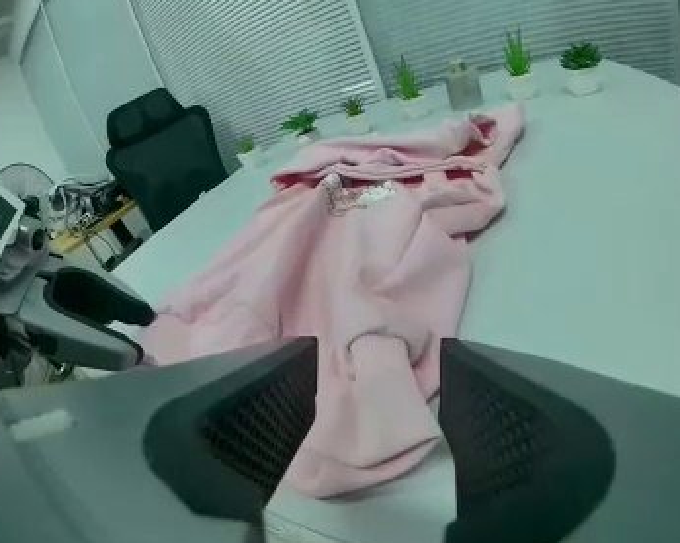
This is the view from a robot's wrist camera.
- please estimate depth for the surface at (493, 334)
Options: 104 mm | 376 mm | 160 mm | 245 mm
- 160 mm
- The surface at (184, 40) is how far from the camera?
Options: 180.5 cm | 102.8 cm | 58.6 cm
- 102.8 cm
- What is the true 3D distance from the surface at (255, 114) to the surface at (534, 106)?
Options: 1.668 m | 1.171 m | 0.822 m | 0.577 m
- 1.171 m
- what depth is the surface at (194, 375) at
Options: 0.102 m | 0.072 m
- 0.072 m
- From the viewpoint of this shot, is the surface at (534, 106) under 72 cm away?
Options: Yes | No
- Yes
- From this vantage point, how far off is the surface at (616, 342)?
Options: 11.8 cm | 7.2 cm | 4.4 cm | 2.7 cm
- 11.8 cm
